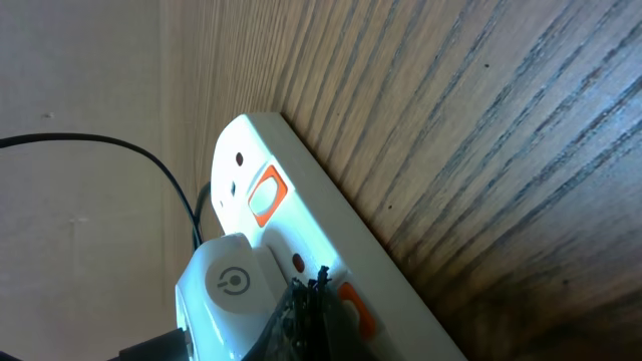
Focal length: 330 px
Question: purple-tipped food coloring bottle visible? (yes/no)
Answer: No

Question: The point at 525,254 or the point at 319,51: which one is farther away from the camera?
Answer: The point at 319,51

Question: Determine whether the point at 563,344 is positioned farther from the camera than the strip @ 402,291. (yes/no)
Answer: No

